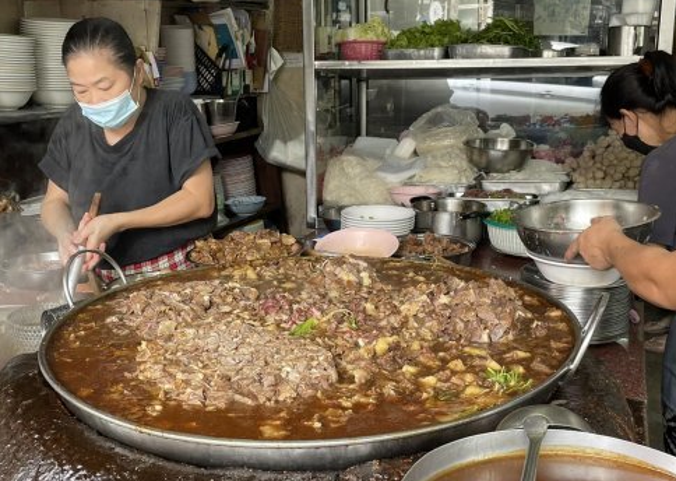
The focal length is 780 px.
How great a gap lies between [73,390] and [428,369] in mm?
912

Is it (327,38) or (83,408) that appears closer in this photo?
(83,408)

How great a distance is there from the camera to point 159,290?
8.41ft

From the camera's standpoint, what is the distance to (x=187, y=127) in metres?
3.42

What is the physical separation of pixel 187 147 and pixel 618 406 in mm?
2106

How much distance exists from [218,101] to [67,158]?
2.39 metres

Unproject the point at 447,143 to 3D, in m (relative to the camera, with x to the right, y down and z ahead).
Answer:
(0.72, -0.63, 5.16)

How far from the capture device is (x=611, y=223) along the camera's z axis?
7.95 feet

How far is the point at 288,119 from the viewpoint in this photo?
6.56m

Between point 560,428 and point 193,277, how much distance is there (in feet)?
5.62

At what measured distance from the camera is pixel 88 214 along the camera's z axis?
310 cm

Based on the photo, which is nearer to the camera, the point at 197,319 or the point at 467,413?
the point at 467,413

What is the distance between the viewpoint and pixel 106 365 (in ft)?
6.95

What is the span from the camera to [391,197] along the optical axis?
15.8 feet

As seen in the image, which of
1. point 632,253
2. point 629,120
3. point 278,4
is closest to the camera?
point 632,253

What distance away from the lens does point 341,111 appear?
18.7 ft

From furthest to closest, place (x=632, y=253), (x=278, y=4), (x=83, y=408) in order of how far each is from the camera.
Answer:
(x=278, y=4), (x=632, y=253), (x=83, y=408)

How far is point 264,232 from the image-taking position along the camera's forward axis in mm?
3864

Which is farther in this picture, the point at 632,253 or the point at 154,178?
the point at 154,178

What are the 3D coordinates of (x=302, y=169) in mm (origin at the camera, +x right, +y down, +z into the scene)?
(-303, -595, 6634)

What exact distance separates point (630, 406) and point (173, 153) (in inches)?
82.6

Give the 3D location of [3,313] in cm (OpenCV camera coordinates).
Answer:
(-120, 26, 280)

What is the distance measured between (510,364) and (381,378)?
358mm
